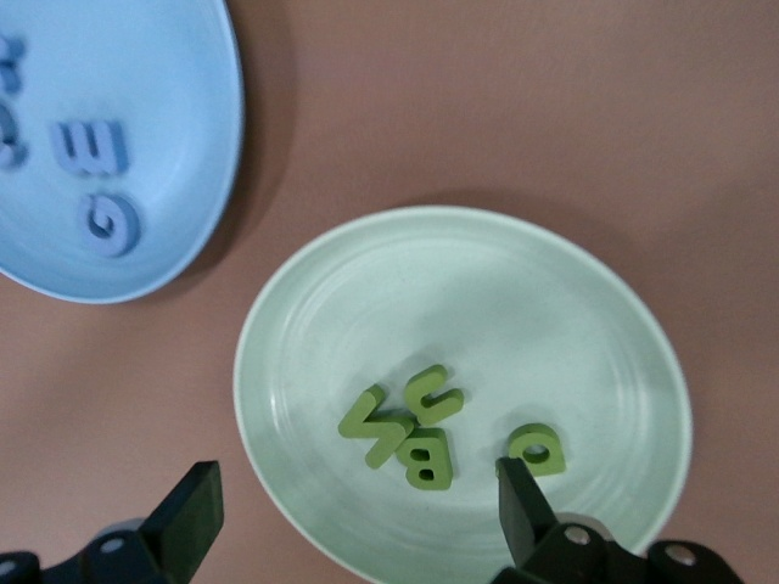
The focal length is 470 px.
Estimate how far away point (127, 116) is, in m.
0.221
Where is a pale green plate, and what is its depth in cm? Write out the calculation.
Position in the image: (544, 340)
Endpoints: (243, 436), (671, 349)
Apparent span = √((671 − 243)² + (436 − 349)²) = 437 px
Actual span ≈ 19.3 cm
Distance from the camera = focal length × actual span / apparent span = 470 × 19.3 / 437 = 20.8 cm
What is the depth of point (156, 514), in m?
0.116
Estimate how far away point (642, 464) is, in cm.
19.9
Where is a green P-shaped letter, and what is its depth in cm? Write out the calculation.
Position in the image: (533, 443)
Endpoints: (509, 455), (560, 445)
Apparent span = √((560 − 509)² + (455 − 445)²) = 52 px
Actual span ≈ 2.4 cm
Distance from the camera = focal length × actual span / apparent span = 470 × 2.4 / 52 = 21.7 cm
